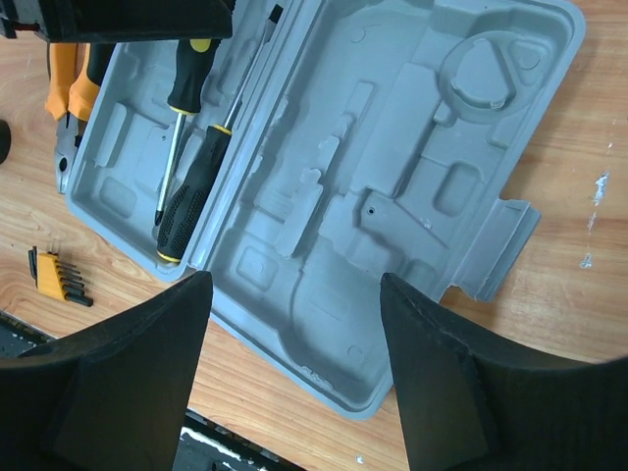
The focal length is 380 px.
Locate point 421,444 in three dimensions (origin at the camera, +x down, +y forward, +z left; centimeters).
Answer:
(5.4, 9.7, -2.8)

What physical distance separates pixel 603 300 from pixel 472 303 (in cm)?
5.2

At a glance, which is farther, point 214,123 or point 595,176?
point 214,123

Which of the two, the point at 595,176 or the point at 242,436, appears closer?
the point at 595,176

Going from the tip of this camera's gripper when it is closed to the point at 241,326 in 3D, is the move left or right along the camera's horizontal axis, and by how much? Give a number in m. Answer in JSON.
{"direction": "left", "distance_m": 0.031}

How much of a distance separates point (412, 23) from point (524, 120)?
3.07 inches

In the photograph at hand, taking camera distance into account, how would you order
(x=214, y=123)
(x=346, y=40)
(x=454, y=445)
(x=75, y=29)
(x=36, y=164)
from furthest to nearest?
(x=36, y=164), (x=214, y=123), (x=346, y=40), (x=75, y=29), (x=454, y=445)

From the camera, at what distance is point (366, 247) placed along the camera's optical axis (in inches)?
7.22

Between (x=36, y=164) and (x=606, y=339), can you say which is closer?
(x=606, y=339)

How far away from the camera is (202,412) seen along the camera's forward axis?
9.50 inches

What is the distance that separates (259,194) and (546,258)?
14.7 centimetres

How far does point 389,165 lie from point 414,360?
0.103m

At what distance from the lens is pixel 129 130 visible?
259mm

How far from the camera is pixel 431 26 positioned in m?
0.185

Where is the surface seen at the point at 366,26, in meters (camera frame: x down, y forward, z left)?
(-0.109, 0.201, -0.029)

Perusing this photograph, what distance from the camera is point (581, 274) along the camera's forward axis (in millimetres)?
164

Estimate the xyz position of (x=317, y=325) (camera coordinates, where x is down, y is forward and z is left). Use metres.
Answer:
(0.050, 0.206, -0.003)

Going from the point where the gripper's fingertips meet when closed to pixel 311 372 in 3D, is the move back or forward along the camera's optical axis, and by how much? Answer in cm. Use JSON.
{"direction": "forward", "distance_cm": 4.2}

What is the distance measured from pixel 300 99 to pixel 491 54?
0.095m

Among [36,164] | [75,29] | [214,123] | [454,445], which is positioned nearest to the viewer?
[454,445]

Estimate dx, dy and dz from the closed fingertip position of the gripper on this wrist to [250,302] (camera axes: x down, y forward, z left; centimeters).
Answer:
(2.0, 6.5, 2.8)

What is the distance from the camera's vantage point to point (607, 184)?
162mm

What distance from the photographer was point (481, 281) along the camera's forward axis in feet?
0.482

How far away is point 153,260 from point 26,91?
223 millimetres

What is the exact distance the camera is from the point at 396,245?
18.5 centimetres

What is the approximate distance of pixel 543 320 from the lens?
0.170 metres

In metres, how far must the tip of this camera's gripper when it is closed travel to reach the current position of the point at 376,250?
0.050
